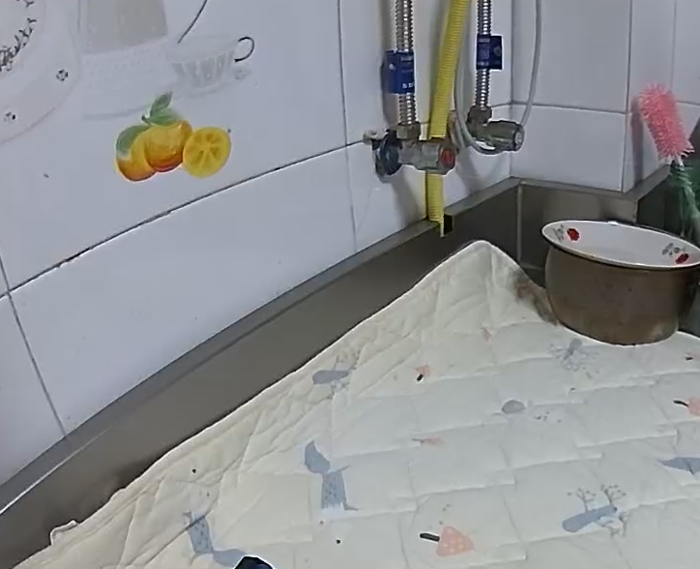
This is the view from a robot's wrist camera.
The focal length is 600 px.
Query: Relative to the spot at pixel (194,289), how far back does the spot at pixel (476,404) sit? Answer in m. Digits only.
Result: 0.07
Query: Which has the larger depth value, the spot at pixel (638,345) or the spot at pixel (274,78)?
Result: spot at pixel (638,345)
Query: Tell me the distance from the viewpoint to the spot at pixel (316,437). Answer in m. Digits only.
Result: 0.51
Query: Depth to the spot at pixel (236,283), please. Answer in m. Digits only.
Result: 0.49
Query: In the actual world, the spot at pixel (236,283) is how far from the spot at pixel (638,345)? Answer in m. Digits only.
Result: 0.41
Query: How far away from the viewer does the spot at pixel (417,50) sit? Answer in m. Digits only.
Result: 0.60
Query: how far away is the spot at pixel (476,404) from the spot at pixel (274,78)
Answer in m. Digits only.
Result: 0.34
